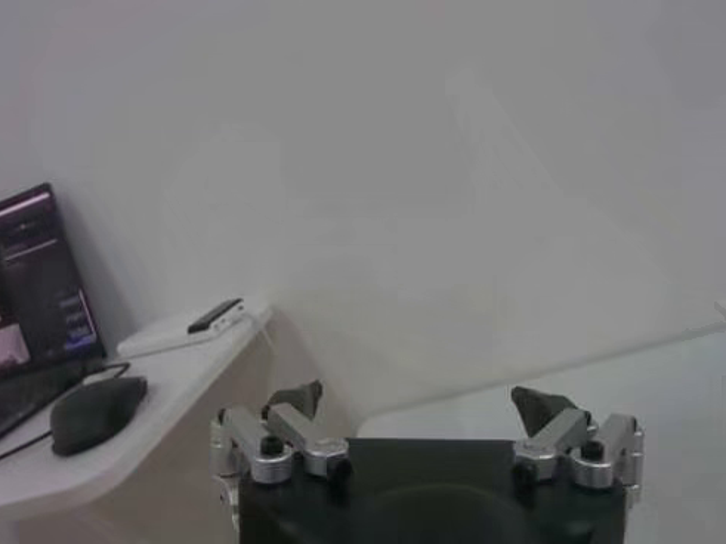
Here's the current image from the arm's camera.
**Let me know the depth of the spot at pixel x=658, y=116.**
approx. 51 centimeters

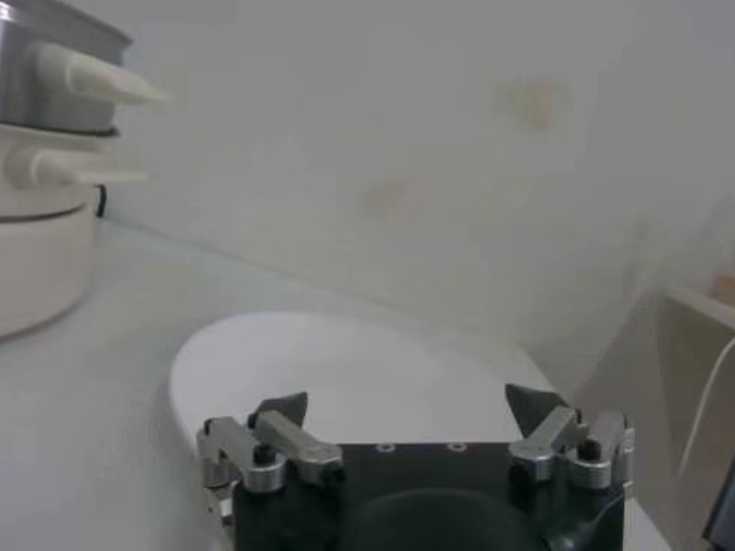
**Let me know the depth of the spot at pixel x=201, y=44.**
approx. 64 centimeters

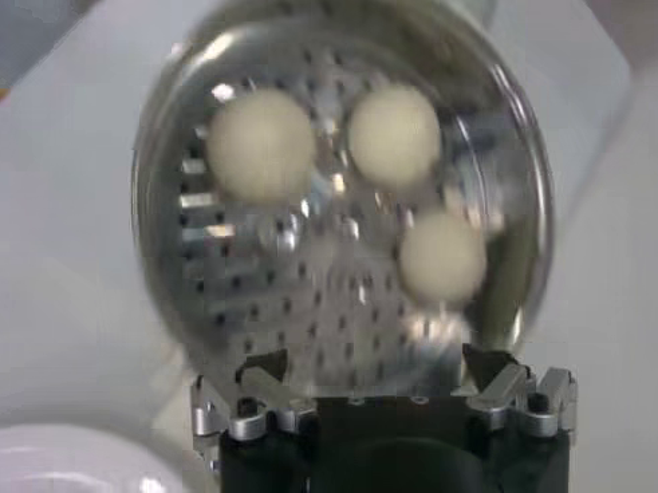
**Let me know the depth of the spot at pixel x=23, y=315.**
approx. 40 centimeters

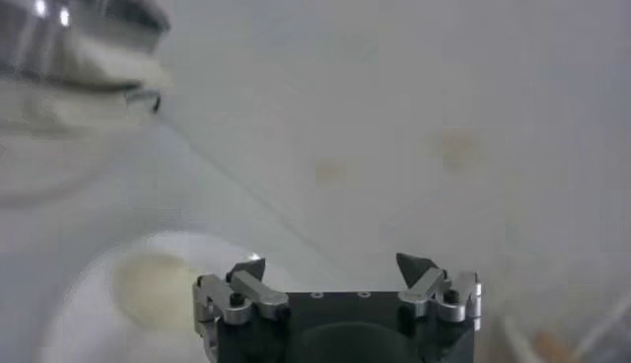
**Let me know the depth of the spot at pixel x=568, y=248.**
approx. 57 centimeters

